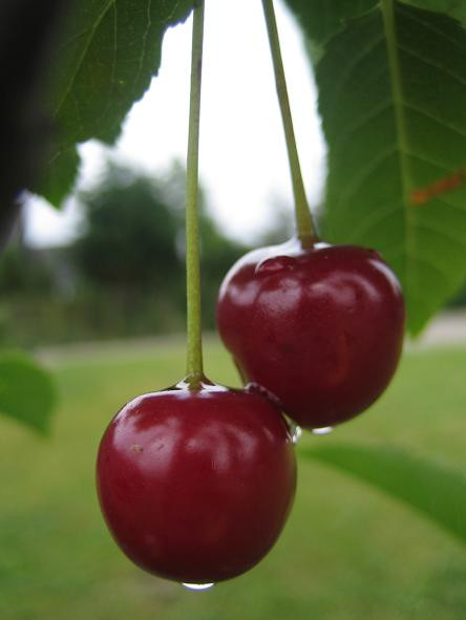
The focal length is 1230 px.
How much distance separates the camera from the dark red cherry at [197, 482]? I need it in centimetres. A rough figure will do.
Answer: Roughly 13 centimetres.
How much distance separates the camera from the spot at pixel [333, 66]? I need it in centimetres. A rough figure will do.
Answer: Roughly 18 centimetres.
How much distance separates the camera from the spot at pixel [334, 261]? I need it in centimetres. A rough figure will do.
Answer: Roughly 15 centimetres.
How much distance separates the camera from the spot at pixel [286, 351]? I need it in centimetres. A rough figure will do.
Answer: Roughly 15 centimetres.
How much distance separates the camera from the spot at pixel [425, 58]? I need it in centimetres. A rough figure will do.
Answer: Roughly 17 centimetres.
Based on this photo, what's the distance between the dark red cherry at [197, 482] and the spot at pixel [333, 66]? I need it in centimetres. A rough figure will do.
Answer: It's about 7 centimetres.
